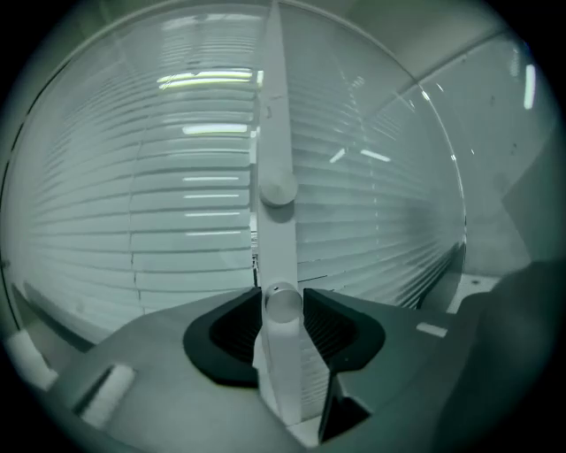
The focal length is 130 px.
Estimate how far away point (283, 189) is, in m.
0.089
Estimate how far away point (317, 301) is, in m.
0.079
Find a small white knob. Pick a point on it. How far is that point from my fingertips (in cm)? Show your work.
Where the fingertips would meet: at (292, 286), depth ~ 11.0 cm
Small white knob: at (278, 186), depth ~ 8.8 cm
Forward = object depth - fingertip depth = 8.8 - 11.0 = -2.2 cm
Right of the fingertips ~ -1.1 cm
Down from the fingertips ~ -7.9 cm
Total distance = sqrt(forward**2 + right**2 + down**2) = sqrt((-2.2)**2 + (-1.1)**2 + (-7.9)**2) = 8.3 cm
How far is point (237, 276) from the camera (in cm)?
10.9
